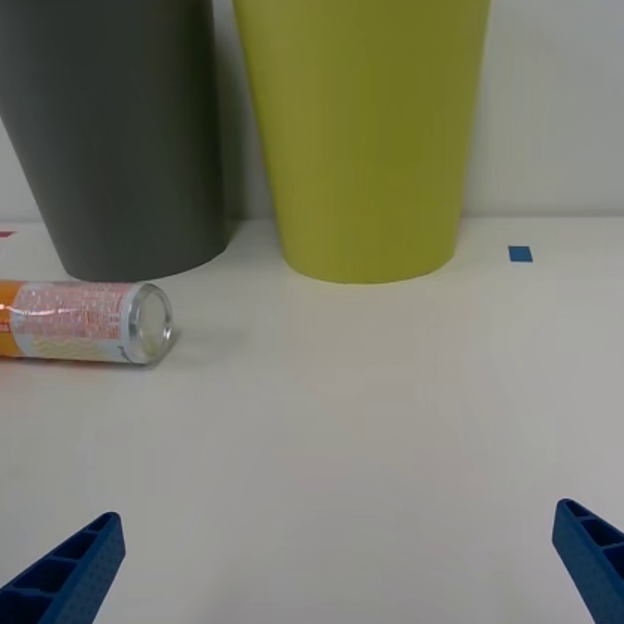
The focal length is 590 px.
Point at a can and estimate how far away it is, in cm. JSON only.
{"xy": [139, 324], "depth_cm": 36.7}
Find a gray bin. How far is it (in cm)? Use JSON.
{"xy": [111, 111], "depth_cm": 43.1}
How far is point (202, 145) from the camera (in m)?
0.494
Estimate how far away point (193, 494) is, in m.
0.282
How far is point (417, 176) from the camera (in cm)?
43.8
